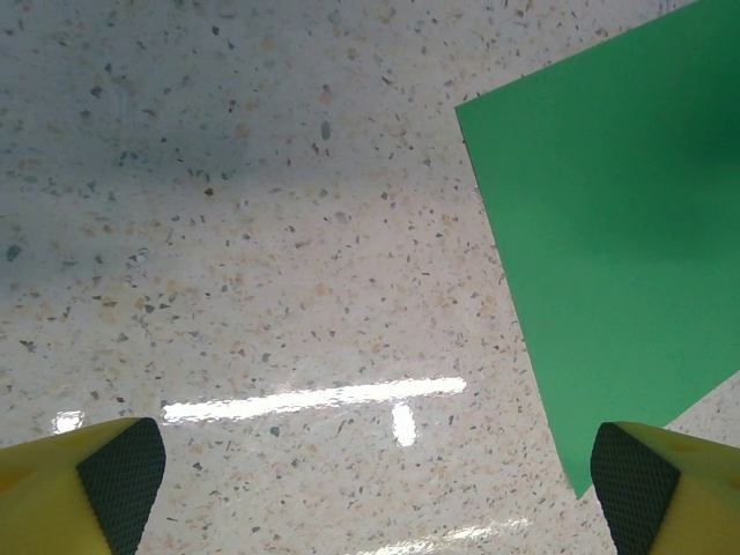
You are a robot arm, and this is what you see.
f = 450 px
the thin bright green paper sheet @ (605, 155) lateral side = right
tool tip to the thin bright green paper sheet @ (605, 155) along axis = 12.3 cm
